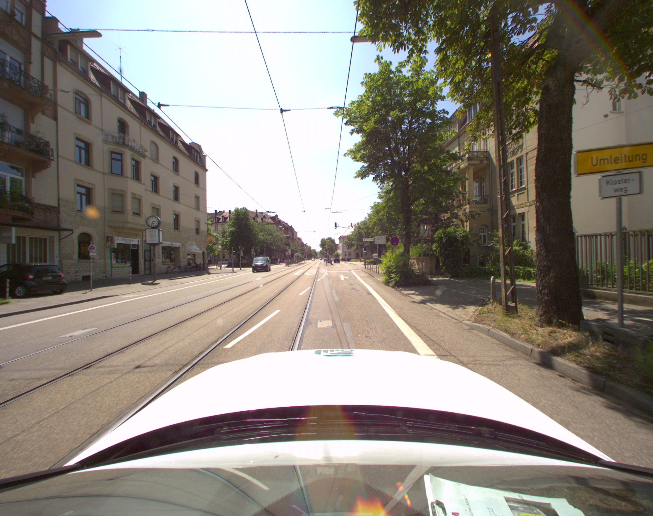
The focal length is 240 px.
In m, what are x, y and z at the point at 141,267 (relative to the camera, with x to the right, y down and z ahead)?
(-18.35, 1.04, 23.71)

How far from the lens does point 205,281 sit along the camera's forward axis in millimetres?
21008

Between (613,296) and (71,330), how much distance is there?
1413 cm

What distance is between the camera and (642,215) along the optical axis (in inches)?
607

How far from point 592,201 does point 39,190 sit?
117 feet

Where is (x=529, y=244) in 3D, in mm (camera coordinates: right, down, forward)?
(13702, -830, 16910)

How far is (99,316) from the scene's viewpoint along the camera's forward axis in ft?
23.2

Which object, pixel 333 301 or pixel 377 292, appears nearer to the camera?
pixel 333 301

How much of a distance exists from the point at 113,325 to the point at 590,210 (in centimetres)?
2502

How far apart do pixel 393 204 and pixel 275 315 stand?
31.6 ft

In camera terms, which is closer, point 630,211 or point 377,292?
point 377,292

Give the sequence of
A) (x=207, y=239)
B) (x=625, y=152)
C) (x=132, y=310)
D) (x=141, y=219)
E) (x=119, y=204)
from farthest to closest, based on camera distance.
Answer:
1. (x=207, y=239)
2. (x=141, y=219)
3. (x=119, y=204)
4. (x=132, y=310)
5. (x=625, y=152)

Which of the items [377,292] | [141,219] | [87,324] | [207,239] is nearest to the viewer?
[87,324]

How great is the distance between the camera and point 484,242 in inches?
813

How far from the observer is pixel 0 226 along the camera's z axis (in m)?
13.3

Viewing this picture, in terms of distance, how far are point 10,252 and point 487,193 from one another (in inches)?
1302

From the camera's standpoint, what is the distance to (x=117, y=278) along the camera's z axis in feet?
68.3

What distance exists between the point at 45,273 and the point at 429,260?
2242 centimetres

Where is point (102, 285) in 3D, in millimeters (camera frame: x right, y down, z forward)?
(-14890, 1885, 15942)

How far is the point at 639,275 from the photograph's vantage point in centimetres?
661

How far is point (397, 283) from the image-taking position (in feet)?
43.4

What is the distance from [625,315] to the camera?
548cm
